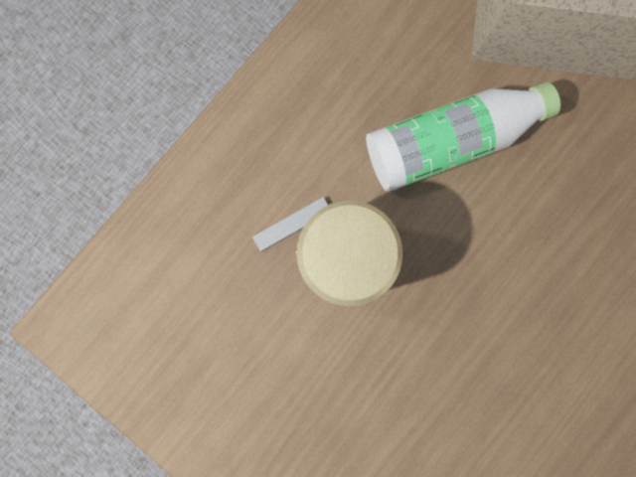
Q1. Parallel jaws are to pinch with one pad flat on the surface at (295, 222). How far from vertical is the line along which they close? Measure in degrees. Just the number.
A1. 1

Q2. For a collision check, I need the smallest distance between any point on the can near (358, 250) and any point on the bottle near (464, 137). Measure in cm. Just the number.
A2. 3.3

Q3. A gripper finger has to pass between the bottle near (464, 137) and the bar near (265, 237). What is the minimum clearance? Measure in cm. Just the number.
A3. 5.1

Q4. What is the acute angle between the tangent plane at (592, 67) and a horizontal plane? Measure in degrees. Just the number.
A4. 90

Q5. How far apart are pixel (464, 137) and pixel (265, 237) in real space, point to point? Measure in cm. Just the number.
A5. 18.8

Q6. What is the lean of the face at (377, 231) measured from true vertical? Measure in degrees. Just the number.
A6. 90

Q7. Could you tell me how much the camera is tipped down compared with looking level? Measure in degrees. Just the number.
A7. 85

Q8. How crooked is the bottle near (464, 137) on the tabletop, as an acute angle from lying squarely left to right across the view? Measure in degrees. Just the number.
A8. 21

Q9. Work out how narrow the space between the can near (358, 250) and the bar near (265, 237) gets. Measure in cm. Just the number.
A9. 0.6

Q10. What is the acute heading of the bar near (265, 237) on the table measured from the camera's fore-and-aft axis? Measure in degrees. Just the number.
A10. 60

